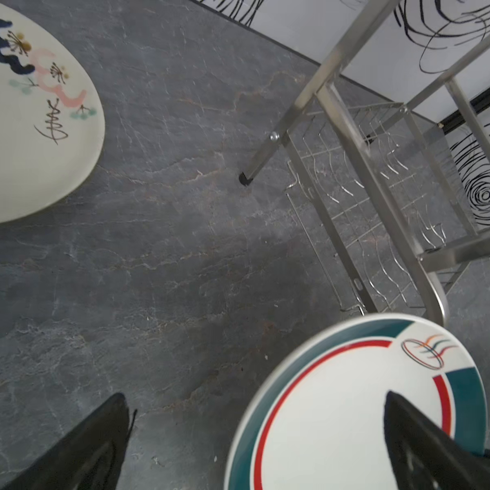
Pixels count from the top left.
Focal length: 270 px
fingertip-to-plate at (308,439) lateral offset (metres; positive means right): +0.037
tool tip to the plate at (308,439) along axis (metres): 0.056
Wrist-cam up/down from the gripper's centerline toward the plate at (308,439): down
